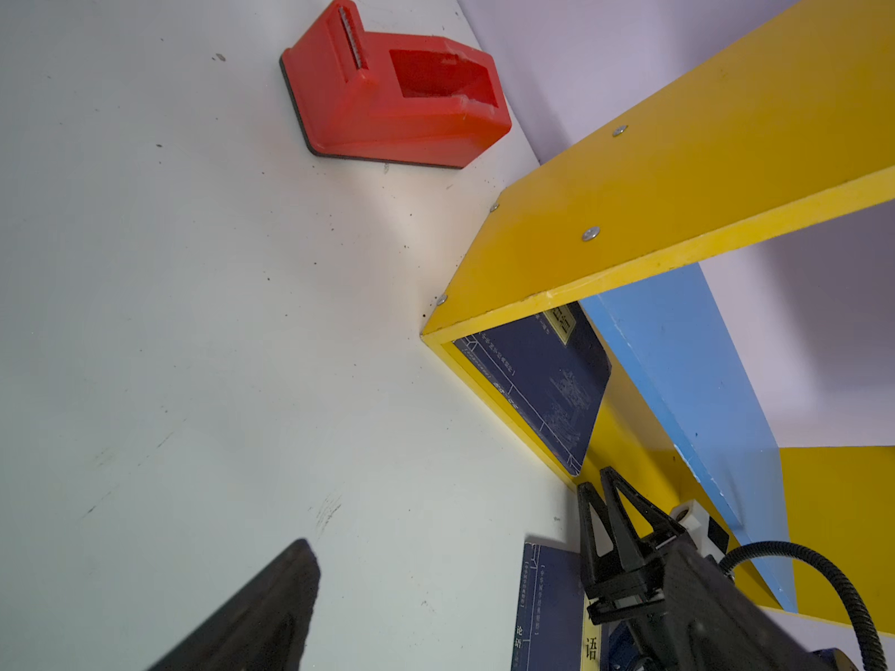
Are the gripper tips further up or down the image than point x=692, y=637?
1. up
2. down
1

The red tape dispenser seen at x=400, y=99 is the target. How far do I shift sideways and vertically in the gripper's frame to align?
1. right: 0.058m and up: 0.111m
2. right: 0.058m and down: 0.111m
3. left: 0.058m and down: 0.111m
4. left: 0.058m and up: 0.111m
4

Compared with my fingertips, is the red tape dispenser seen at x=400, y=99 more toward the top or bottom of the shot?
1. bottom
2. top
2

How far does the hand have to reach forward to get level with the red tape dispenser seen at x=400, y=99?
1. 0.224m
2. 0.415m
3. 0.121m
1

